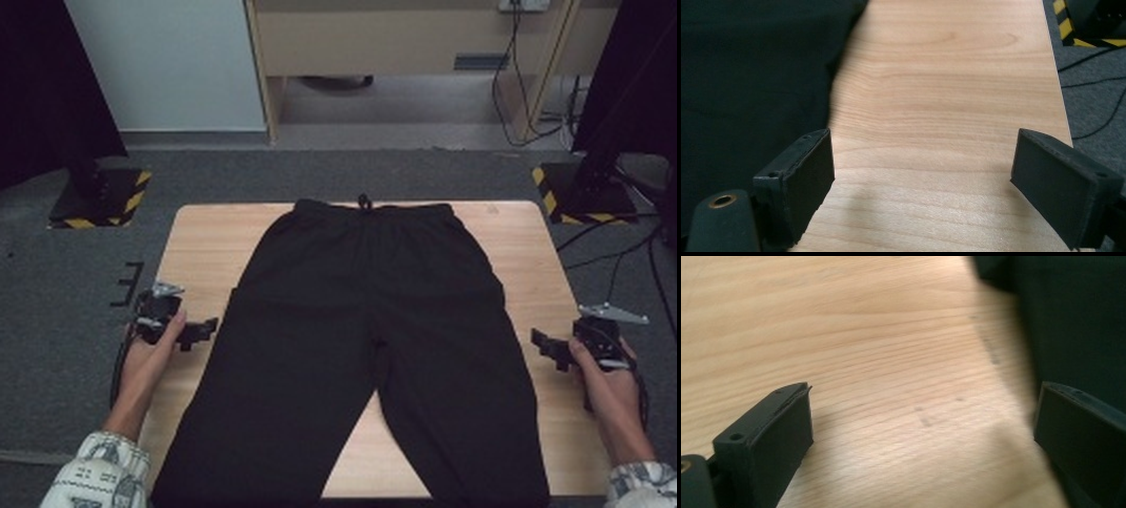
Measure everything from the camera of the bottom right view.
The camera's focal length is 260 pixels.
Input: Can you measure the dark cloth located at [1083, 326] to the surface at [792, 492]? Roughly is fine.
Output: 152 mm
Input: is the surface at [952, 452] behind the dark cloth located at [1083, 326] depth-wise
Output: no
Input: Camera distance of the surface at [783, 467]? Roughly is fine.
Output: 71 mm
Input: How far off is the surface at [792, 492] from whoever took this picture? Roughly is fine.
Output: 98 mm
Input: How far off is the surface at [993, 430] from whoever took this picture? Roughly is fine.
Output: 114 mm
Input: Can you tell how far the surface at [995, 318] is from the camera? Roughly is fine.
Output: 140 mm
